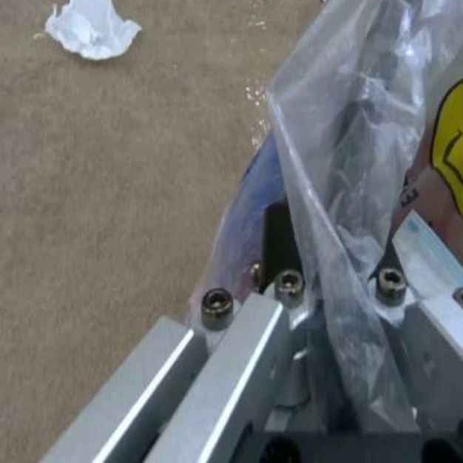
Operator: Looking at the creased white paper at (88, 27), how wide is it?
Robot: 9.6 cm
Operator: From this vantage point, how far off is the creased white paper at (88, 27)?
Robot: 49.3 cm
